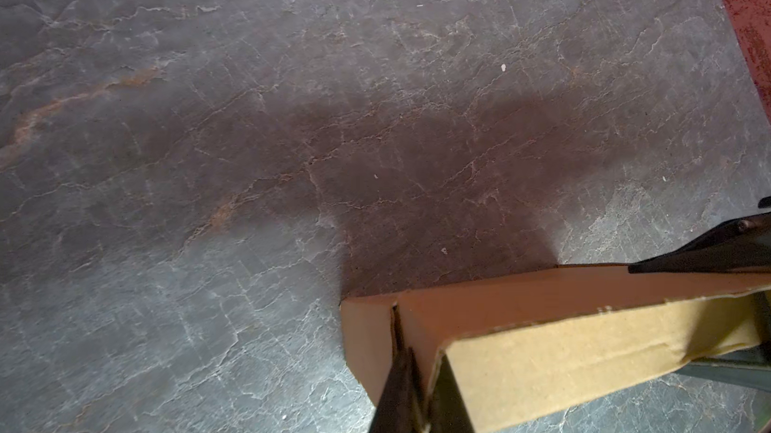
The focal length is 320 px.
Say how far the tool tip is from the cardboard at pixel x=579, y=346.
Estimated at 2.3 inches.
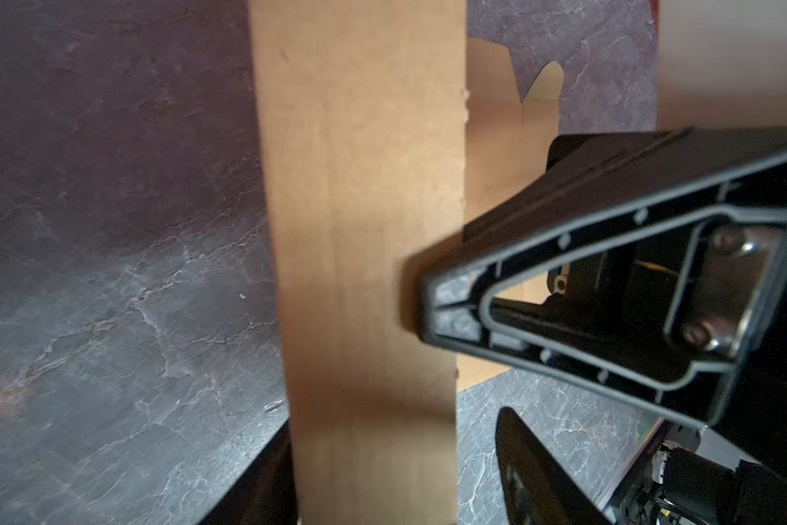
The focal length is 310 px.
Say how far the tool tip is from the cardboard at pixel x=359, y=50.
Estimated at 3.7 inches.
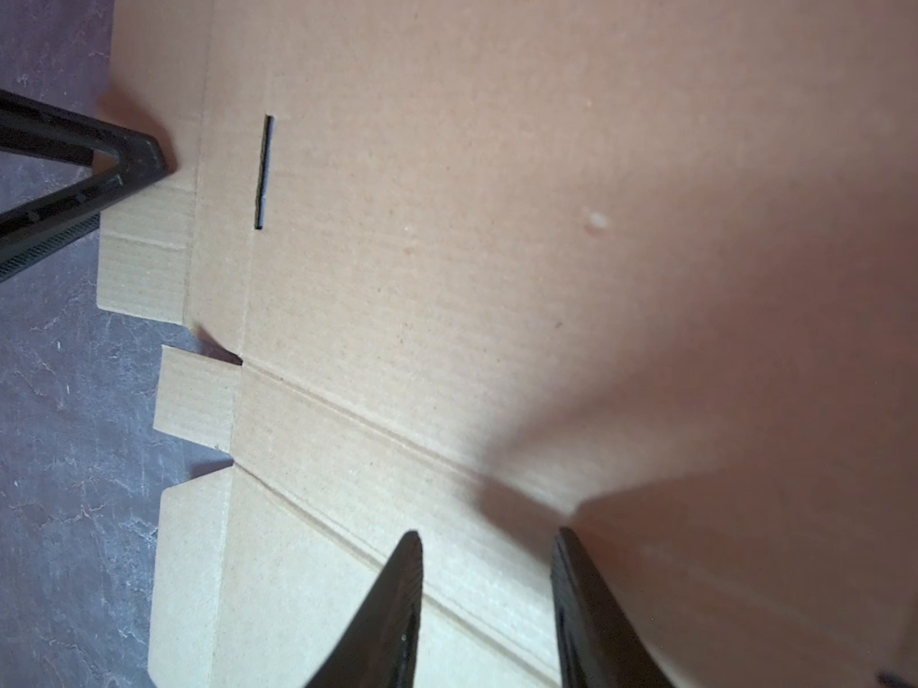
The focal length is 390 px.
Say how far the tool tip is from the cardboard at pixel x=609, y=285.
Estimated at 2.7 inches.
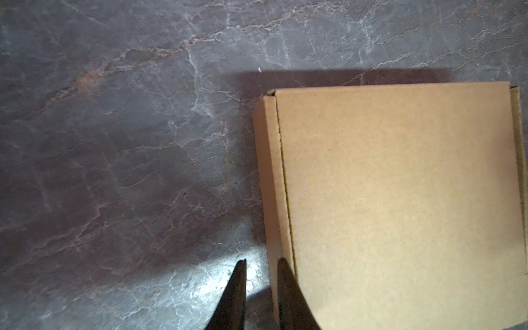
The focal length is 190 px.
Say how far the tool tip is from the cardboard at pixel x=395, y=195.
Estimated at 3.6 inches.
